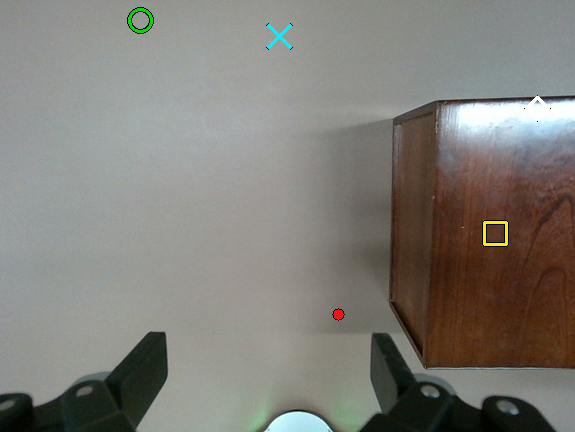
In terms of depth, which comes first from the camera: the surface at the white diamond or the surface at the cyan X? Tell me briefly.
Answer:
Going with the surface at the white diamond.
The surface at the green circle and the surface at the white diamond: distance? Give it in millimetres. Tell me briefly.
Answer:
Just about 619 mm.
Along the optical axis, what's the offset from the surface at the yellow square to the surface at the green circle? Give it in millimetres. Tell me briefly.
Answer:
By about 174 mm.
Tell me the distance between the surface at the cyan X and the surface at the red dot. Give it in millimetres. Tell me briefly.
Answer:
516 mm
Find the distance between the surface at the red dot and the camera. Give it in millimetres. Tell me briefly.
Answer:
676 mm or so.
